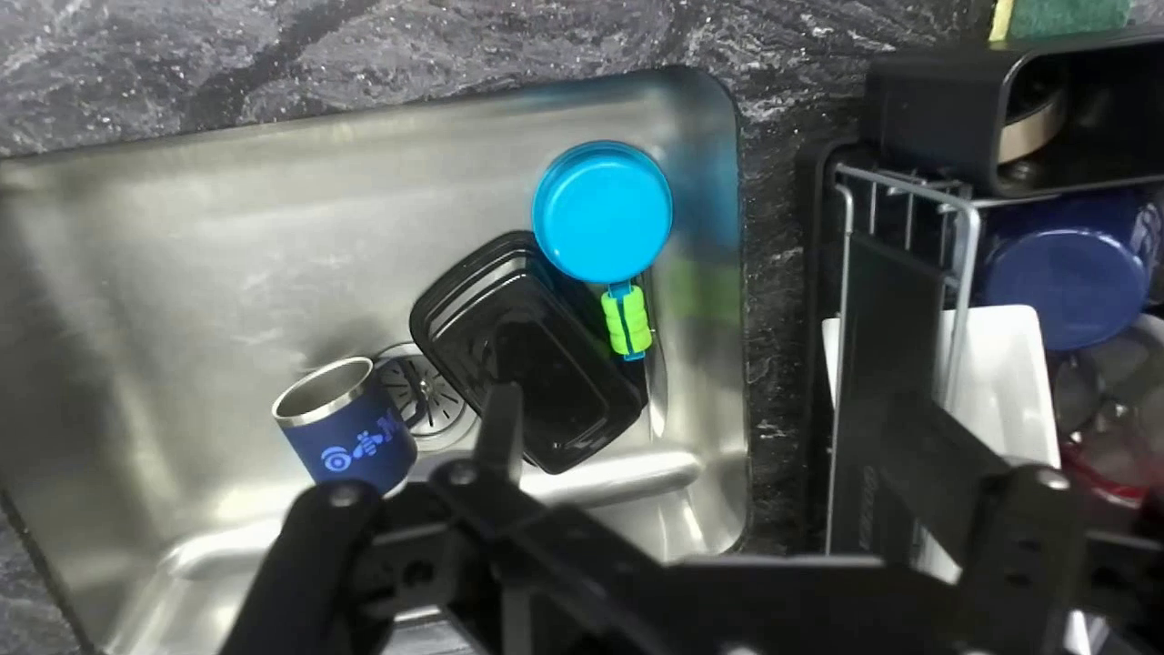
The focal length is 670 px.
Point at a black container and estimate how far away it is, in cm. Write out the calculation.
Position in the image: (546, 364)
Edges: (456, 264), (590, 456)
Size in pixels = sqrt((590 - 456)^2 + (456 - 264)^2) = 234 px
True size: about 21.6 cm
Depth = focal length * true size / size in pixels = 670 * 21.6 / 234 = 61.8 cm
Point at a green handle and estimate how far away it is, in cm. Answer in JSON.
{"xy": [627, 322], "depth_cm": 57.8}
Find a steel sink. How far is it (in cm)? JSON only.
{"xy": [183, 228], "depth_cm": 51.4}
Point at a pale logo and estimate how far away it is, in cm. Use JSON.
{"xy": [366, 446], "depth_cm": 54.8}
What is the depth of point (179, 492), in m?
0.603
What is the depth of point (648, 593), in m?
0.080
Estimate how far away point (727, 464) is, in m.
0.582
